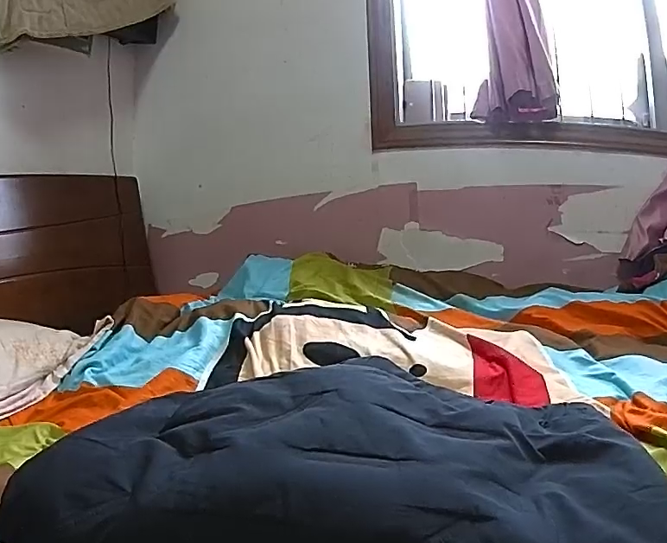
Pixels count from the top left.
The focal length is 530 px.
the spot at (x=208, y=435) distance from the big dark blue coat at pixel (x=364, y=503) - 15cm
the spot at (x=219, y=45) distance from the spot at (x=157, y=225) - 70cm
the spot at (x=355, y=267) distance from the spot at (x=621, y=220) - 81cm
